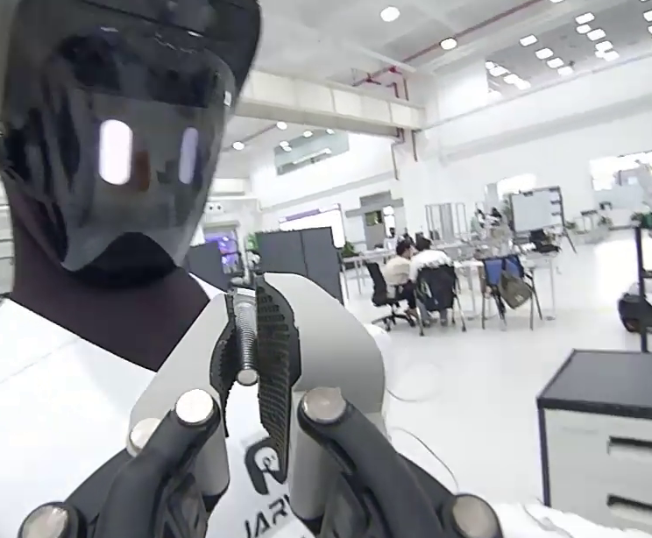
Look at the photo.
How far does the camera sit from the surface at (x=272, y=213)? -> Somewhere near 6.44 m.
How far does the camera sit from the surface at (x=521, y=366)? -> Somewhere near 3.50 m.
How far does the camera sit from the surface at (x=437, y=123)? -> Somewhere near 7.36 m.
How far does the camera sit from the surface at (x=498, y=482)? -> Somewhere near 2.11 m.
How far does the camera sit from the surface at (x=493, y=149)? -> Somewhere near 6.94 m.
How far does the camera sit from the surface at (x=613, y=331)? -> Somewhere near 3.84 m.
